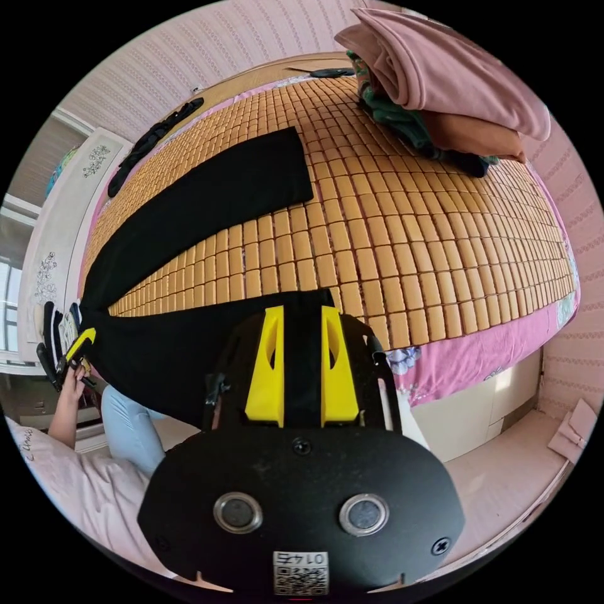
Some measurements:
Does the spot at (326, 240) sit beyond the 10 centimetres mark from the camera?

yes

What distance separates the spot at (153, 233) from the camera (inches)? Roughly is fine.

11

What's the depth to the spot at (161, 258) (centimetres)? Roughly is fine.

25

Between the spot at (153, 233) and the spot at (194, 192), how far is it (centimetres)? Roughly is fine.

12

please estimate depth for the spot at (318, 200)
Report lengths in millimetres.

199

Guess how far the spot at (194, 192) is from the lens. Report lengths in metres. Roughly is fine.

0.25

